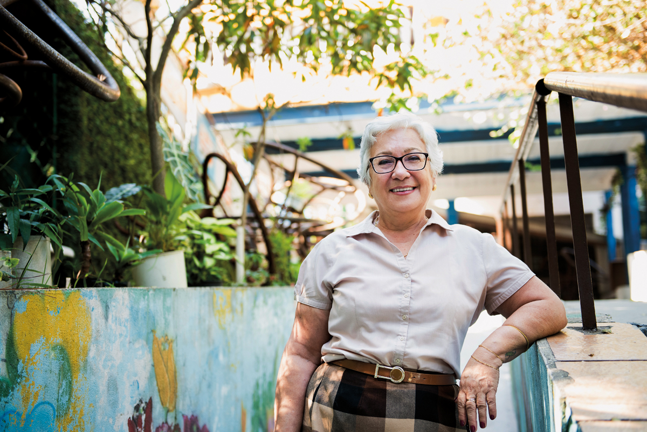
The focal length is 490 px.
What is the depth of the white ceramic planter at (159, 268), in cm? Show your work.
Edge pixels: (131, 268), (185, 268)
True span ≈ 24.9 cm
Span in pixels = 185 − 131 = 54 px
Distance = focal length × true span ÷ span in pixels = 490 × 24.9 ÷ 54 = 225.9 cm
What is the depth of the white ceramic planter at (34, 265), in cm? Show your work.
Edge pixels: (31, 235), (31, 287)
True span ≈ 16.6 cm
Span in pixels = 287 − 235 = 52 px
Distance = focal length × true span ÷ span in pixels = 490 × 16.6 ÷ 52 = 156.4 cm
